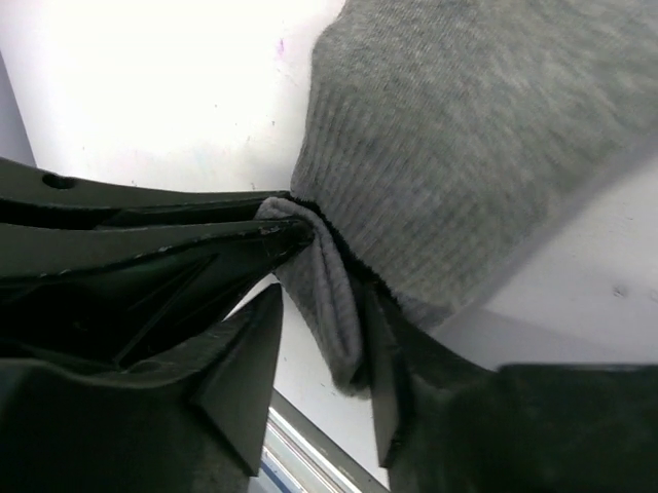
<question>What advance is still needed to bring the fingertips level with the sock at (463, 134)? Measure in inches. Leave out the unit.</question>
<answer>0.5</answer>
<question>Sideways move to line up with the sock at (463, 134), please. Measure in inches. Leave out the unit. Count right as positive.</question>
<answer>+1.5</answer>
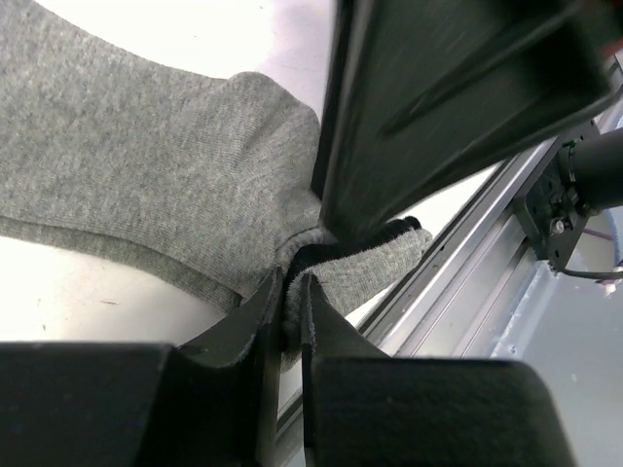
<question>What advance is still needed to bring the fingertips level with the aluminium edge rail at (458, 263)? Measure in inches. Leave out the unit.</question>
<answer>2.3</answer>
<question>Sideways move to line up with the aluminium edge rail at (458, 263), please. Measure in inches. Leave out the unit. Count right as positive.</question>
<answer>+3.9</answer>
